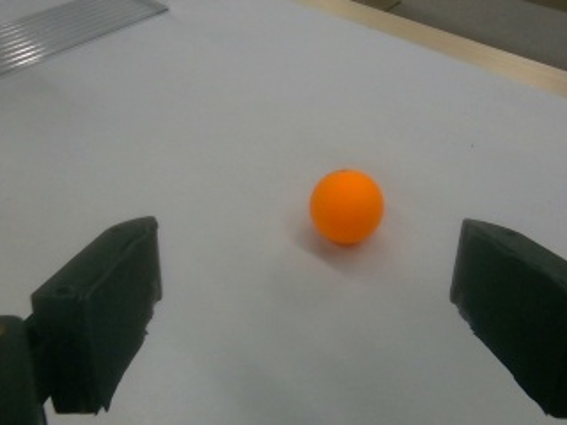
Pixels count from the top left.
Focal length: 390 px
What gripper opening do I need for the ball? [millimeters] Format: JSON
Answer:
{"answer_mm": 38}
Depth to the ball, please. [millimeters] Format: JSON
Answer:
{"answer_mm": 199}
